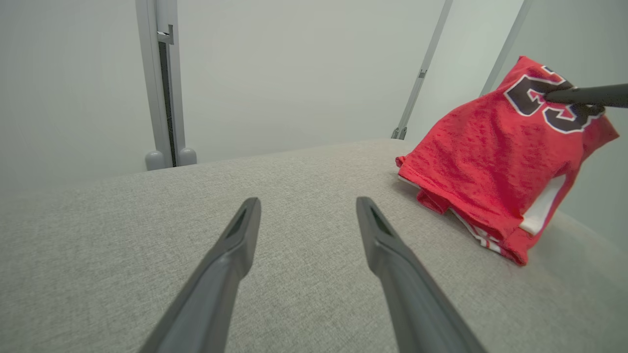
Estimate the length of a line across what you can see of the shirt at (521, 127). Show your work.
Physical span ~ 18.9 cm
Opposite edges: (457, 216), (560, 75)
Span in pixels = sqrt((560 - 457)**2 + (216 - 75)**2) = 175 px
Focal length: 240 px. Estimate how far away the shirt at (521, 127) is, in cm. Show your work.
Depth = focal length * physical span / span in pixels = 240 * 18.9 / 175 = 25.9 cm
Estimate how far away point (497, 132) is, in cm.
26.6
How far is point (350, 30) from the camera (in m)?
0.735
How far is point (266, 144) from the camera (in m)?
0.763
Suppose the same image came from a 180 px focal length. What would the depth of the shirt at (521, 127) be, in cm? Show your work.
Depth = focal length * physical span / span in pixels = 180 * 18.9 / 175 = 19.4 cm
